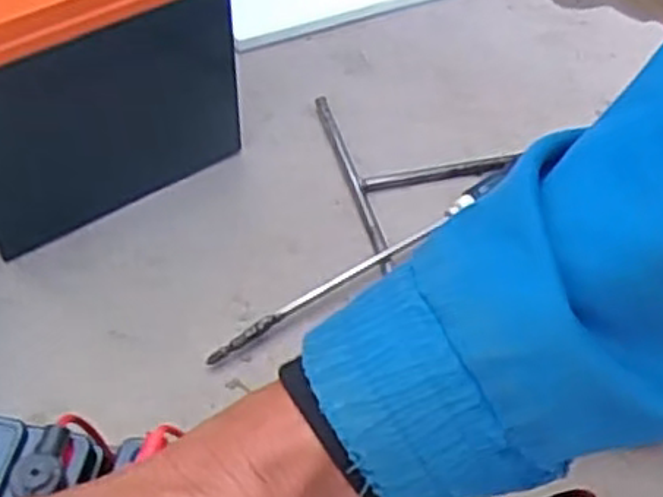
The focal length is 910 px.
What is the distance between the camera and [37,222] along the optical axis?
605mm

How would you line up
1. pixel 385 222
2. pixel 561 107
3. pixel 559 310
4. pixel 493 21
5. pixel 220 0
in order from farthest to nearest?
1. pixel 493 21
2. pixel 561 107
3. pixel 385 222
4. pixel 220 0
5. pixel 559 310

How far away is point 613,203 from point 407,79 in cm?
49.7

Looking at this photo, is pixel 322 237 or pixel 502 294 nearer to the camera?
pixel 502 294

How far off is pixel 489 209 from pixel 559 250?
0.100 feet

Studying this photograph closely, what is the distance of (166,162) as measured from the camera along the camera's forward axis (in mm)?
644

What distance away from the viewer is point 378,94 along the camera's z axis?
72.6 cm

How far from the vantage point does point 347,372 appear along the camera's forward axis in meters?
0.25

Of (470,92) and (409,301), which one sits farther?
(470,92)

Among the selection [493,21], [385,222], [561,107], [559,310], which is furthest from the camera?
[493,21]

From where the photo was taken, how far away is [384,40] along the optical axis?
2.530 ft

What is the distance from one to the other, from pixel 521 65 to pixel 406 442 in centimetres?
57.3

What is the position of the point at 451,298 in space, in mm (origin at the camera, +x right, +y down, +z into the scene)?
(34, 14, 257)

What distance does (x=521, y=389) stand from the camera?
9.90 inches

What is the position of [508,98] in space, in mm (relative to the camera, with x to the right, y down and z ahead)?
(146, -123, 737)

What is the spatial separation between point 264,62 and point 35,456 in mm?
466

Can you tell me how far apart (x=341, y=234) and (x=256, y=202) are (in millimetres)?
66

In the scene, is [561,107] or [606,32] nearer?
[561,107]

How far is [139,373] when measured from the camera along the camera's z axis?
0.55 metres

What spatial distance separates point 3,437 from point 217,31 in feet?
1.10

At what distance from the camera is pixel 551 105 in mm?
726

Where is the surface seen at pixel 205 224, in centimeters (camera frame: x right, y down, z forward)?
(-8.6, -1.7, 63.1)

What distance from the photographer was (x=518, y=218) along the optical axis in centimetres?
27.0
